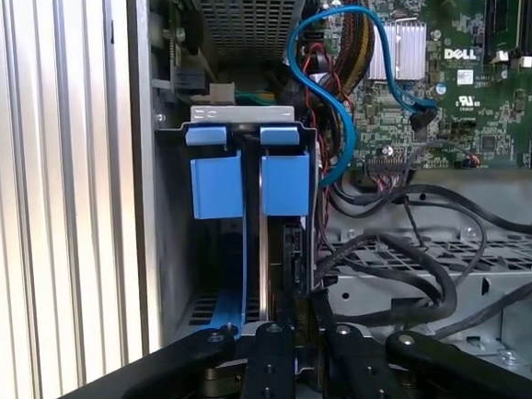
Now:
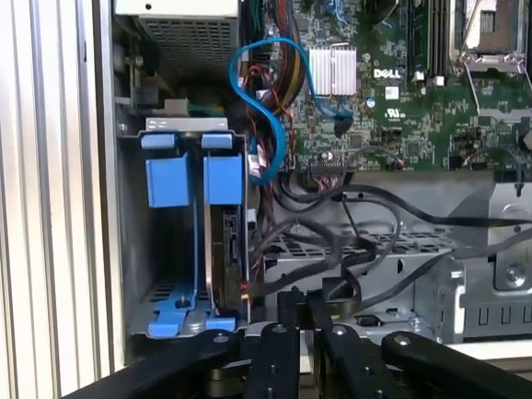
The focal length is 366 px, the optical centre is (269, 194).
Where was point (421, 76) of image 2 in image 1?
[504, 57]
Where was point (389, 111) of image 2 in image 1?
[462, 98]
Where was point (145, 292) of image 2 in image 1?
[182, 314]
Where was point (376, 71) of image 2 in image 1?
[448, 51]
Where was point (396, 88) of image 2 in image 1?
[470, 72]
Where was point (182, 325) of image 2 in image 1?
hidden
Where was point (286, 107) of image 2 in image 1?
[348, 93]
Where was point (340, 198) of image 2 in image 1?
[401, 200]
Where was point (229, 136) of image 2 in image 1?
[295, 130]
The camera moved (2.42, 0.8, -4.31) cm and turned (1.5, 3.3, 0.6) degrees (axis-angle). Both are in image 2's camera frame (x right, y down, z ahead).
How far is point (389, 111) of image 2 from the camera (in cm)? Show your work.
Match in image 1: (462, 98)
Lens distortion: small
Without the rotation = (462, 98) rotated by (-1.5, -3.3, -0.6) degrees = (434, 109)
Disparity in x = 434 − 389 = 45 px
Pixels from centre = 434 − 269 = 165 px
Depth = (focal length × move right − pixels from centre × move ahead) / disparity = (366 × 2.42 − 165 × (-4.31)) / 45 = (885.72 − (-711.15)) / 45 = 1596.87 / 45 = 35.5 cm
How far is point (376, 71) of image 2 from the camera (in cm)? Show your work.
Match in image 1: (448, 51)
Lens distortion: small
Without the rotation = (448, 51) rotated by (-1.5, -3.3, -0.6) degrees = (420, 64)
Disparity in x = 420 − 376 = 44 px
Pixels from centre = 420 − 269 = 151 px
Depth = (focal length × move right − pixels from centre × move ahead) / disparity = (366 × 2.42 − 151 × (-4.31)) / 44 = (885.72 − (-650.81)) / 44 = 1536.53 / 44 = 34.9 cm
